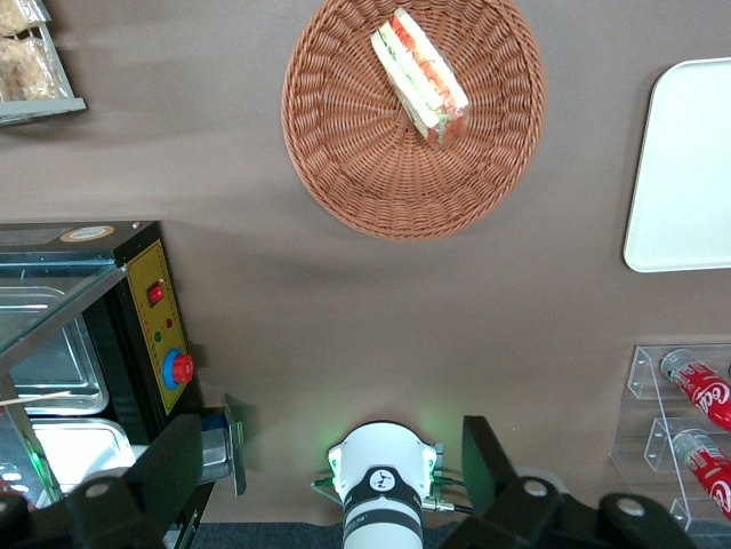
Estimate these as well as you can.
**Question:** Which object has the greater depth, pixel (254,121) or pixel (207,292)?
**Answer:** Pixel (207,292).

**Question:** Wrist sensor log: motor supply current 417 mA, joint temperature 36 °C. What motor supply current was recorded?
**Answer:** 417 mA

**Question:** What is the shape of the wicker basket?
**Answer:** Round

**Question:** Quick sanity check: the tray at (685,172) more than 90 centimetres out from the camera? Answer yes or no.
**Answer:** No.

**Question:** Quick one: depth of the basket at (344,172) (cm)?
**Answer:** Roughly 56 centimetres.

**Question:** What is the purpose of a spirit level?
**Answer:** A spirit level is used to check whether a surface is horizontal or vertical.

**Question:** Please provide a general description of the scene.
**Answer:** A grey surface holds a wicker basket containing a wrapped sandwich, with a white tray to its right. A black and yellow appliance with a glass door stands on the left, and red bottles rest on a clear rack on the right. Part of a white robot and dark mechanical parts are visible along the bottom edge.

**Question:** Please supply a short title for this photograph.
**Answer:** Robot Workspace with Packaged Food and Drinks

